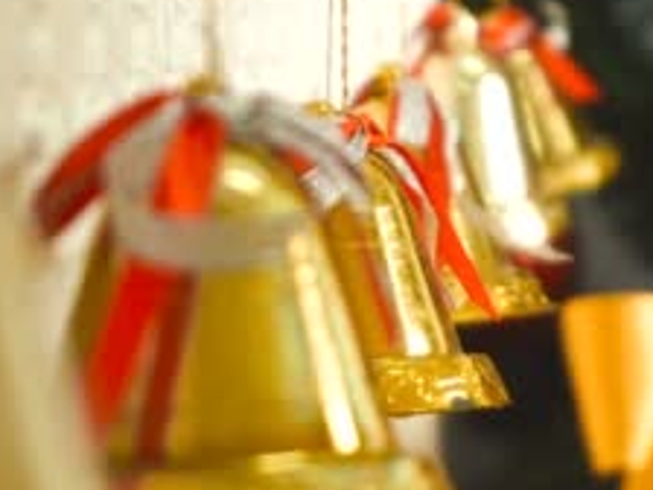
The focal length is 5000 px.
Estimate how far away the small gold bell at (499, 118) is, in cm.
77.7
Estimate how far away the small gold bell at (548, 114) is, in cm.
81.2
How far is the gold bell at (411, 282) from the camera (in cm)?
66.0
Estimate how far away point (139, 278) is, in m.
0.611
